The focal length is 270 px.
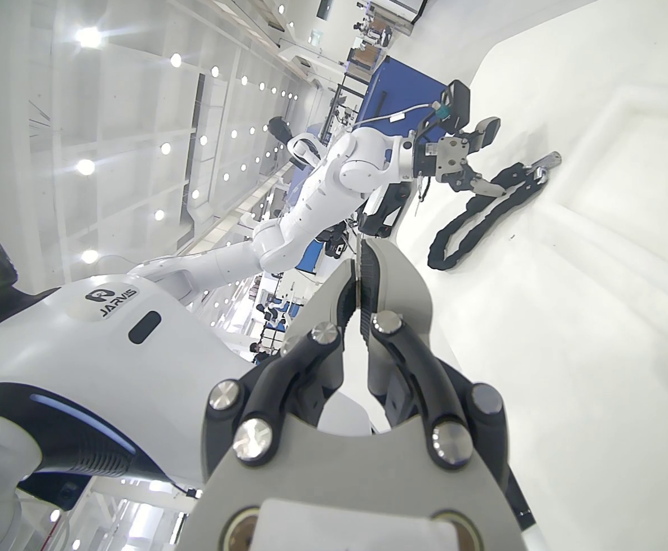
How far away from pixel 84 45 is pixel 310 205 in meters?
4.011

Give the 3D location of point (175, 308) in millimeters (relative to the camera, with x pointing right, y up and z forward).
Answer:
(-305, -64, 526)

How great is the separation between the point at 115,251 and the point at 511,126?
5070 mm

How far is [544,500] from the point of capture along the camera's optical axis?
0.245m

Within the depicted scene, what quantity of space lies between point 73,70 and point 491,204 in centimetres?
418.5

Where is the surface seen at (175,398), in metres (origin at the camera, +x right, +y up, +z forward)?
(-0.242, -0.187, 0.418)

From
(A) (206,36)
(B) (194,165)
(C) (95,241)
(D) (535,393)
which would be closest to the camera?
(D) (535,393)

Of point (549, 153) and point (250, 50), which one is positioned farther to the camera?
point (250, 50)

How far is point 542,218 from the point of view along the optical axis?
35.7 cm

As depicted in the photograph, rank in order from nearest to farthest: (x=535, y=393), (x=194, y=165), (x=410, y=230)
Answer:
(x=535, y=393), (x=410, y=230), (x=194, y=165)

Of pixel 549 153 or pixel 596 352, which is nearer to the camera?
pixel 596 352

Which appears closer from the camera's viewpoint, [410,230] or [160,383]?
[160,383]

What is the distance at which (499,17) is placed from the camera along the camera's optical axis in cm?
185.0

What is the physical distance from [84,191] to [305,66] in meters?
5.578

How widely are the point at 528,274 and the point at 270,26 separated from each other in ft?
26.819

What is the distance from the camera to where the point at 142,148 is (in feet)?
12.481

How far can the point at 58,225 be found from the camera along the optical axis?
9.914ft

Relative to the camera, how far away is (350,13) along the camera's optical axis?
5541 mm

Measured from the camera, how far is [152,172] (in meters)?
4.155

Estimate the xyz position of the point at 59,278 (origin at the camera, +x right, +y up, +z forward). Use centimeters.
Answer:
(-345.6, -5.0, 326.9)

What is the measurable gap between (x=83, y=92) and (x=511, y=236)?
4.313 m

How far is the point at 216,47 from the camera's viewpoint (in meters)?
4.372

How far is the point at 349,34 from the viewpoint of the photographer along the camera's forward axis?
5.790 m
